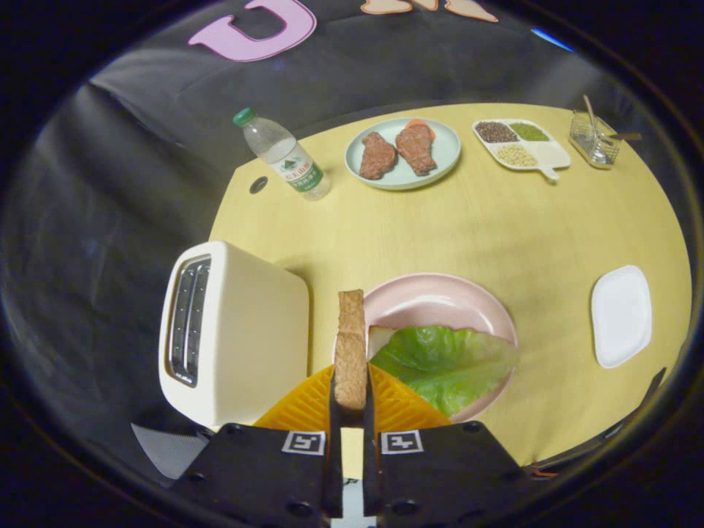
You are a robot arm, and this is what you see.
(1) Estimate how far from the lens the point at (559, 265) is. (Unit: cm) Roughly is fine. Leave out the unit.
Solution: 23
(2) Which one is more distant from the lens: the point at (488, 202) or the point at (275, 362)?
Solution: point at (488, 202)
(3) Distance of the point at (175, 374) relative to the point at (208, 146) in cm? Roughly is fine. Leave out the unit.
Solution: 77
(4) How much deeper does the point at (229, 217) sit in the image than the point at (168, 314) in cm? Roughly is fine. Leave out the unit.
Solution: 32
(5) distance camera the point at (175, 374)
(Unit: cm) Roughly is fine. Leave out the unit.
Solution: 18
